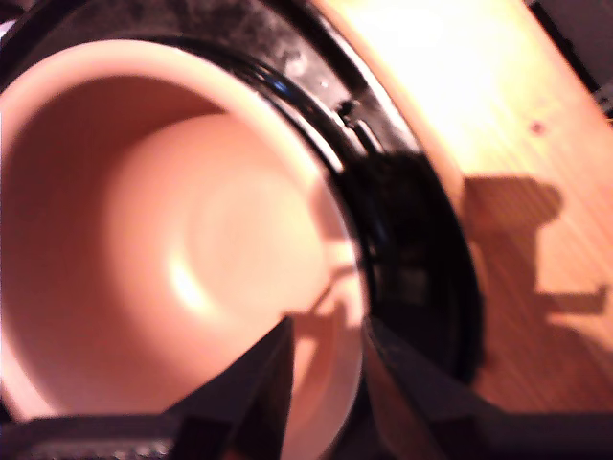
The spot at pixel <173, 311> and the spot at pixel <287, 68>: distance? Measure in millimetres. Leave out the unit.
152

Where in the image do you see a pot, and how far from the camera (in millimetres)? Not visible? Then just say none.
<192, 250>, 241 millimeters

